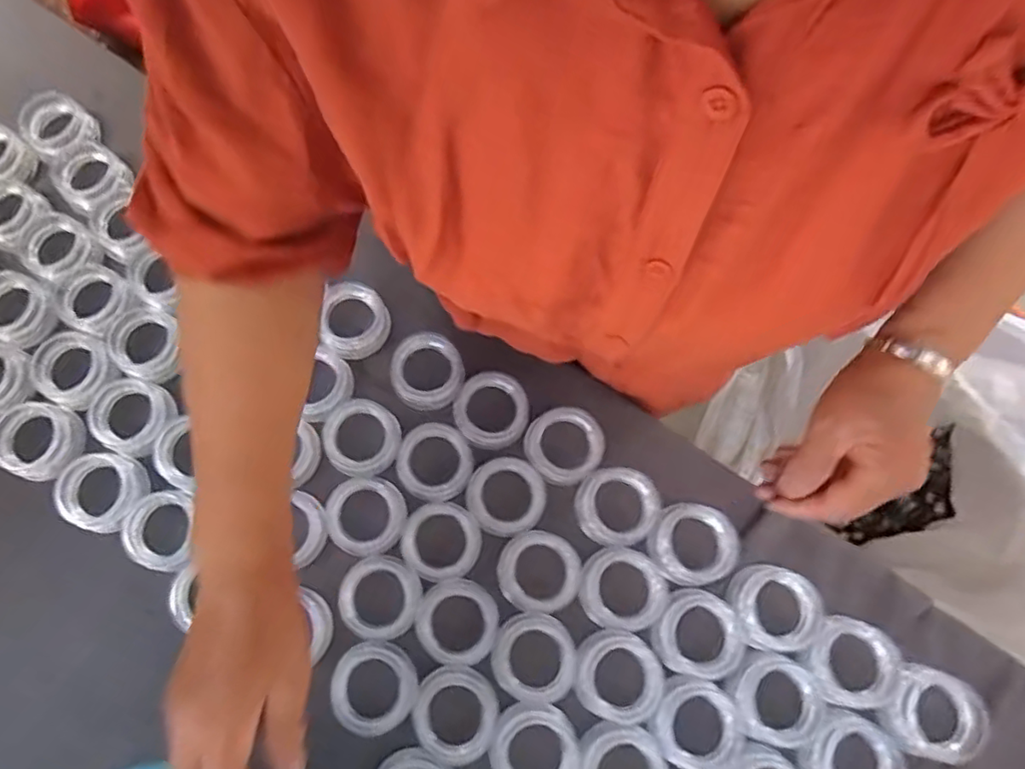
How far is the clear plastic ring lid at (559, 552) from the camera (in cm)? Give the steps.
Edge pixels: (496, 571), (581, 571)
Actual size ≈ 7.0 cm
Size in the image = 581 − 496 = 85 px
Focal length ≈ 610 px
Distance = focal length × actual size ÷ size in the image = 610 × 7.0 ÷ 85 = 50.2 cm
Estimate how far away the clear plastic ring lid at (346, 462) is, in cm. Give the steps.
Edge pixels: (321, 437), (401, 437)
Actual size ≈ 7.1 cm
Size in the image = 401 − 321 = 80 px
Distance = focal length × actual size ÷ size in the image = 610 × 7.1 ÷ 80 = 54.1 cm
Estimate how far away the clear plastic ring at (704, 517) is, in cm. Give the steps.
Edge pixels: (647, 544), (739, 544)
Actual size ≈ 7.7 cm
Size in the image = 739 − 647 = 92 px
Distance = focal length × actual size ÷ size in the image = 610 × 7.7 ÷ 92 = 51.1 cm
